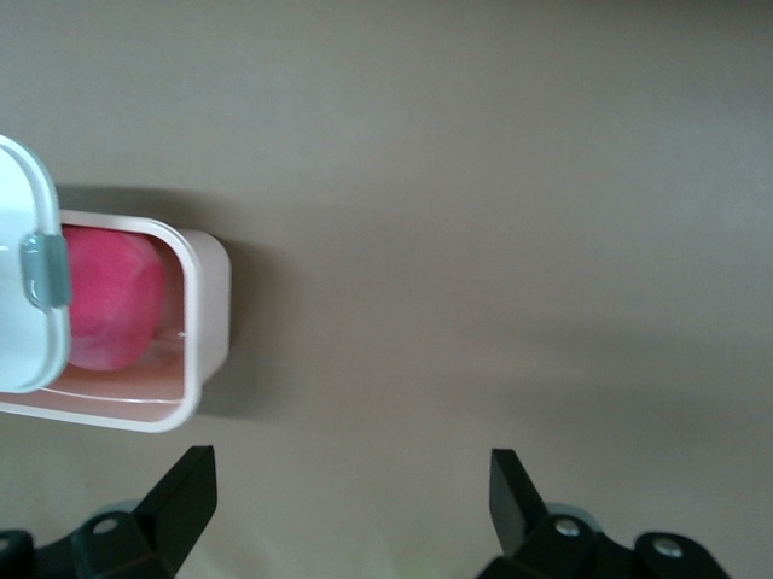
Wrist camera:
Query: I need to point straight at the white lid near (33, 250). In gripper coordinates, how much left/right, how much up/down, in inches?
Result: 11.8 in to the left and 2.6 in up.
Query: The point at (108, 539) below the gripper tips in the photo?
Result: Yes.
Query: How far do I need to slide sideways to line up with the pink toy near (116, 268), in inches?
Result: 10.6 in to the left.
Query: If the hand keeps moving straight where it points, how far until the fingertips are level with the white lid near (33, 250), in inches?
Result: 10.0 in.
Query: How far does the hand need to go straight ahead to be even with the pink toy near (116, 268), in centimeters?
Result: 32.7 cm.
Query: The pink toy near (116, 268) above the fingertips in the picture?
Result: Yes.
